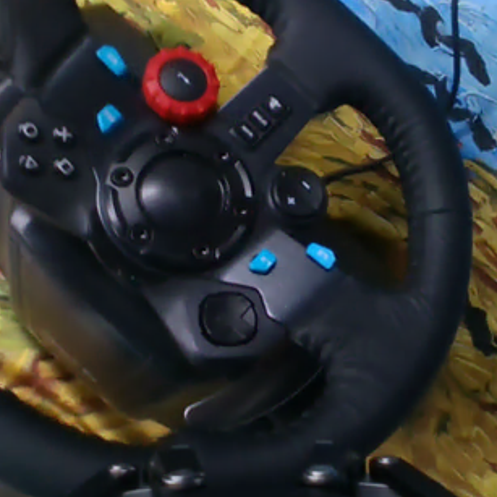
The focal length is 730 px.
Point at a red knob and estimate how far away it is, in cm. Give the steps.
Location: (182, 81)
Opposite edges: (143, 85), (219, 85)
Span in the image = 219 - 143 = 76 px
Actual span ≈ 3.4 cm
Distance = focal length × actual span / span in the image = 730 × 3.4 / 76 = 32.7 cm
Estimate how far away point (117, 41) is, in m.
0.346
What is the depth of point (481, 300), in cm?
46.2
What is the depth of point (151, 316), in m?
0.361
